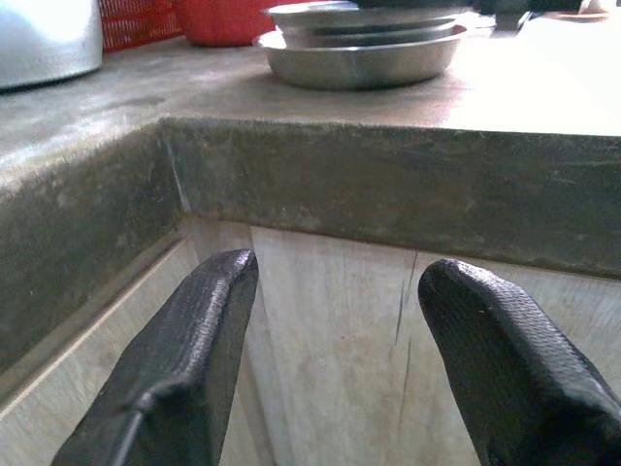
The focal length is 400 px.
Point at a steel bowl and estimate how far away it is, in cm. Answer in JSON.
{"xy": [391, 65], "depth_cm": 26.3}
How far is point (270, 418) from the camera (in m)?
0.489
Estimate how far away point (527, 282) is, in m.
0.252
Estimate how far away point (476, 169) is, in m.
0.206
